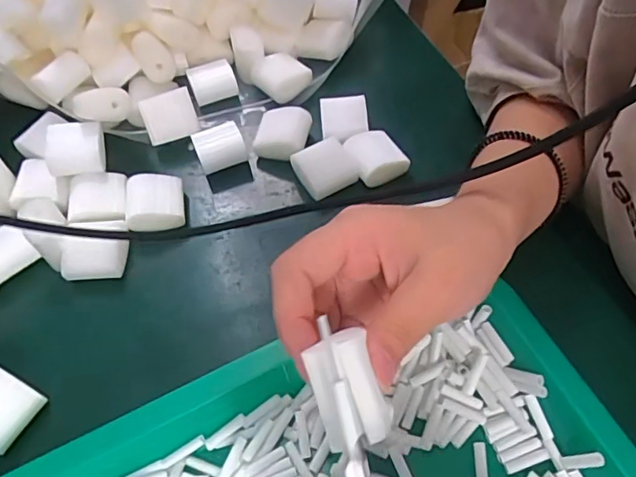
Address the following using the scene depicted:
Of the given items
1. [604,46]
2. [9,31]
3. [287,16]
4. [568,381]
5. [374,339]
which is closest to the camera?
[374,339]

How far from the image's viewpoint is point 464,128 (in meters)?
0.378

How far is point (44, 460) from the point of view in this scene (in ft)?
0.829

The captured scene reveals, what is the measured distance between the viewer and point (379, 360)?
0.646 ft

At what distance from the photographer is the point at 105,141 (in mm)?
366

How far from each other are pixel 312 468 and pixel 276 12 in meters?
0.331

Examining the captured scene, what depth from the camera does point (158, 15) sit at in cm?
39.8

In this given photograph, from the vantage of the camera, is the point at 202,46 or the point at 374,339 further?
the point at 202,46

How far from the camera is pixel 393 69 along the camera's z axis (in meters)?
0.411

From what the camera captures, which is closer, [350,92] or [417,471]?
[417,471]

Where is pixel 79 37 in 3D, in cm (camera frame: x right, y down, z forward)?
(-16.7, -14.1, 37.6)

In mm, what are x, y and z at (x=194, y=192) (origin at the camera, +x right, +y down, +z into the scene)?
(-86, -32, 373)

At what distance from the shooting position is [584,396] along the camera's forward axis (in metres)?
0.262

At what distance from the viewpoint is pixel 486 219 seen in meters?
0.232

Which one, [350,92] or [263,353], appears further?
[350,92]

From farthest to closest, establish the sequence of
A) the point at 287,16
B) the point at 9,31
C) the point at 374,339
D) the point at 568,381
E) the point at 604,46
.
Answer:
1. the point at 287,16
2. the point at 9,31
3. the point at 568,381
4. the point at 604,46
5. the point at 374,339

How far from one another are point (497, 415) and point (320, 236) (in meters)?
0.142

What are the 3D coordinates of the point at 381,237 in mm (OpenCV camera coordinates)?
(25, -1, 208)

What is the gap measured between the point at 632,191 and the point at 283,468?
213mm

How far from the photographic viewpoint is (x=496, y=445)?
268 millimetres

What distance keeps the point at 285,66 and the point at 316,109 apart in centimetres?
4.0

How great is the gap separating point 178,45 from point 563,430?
36.4cm

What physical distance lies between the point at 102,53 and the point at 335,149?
0.187 m
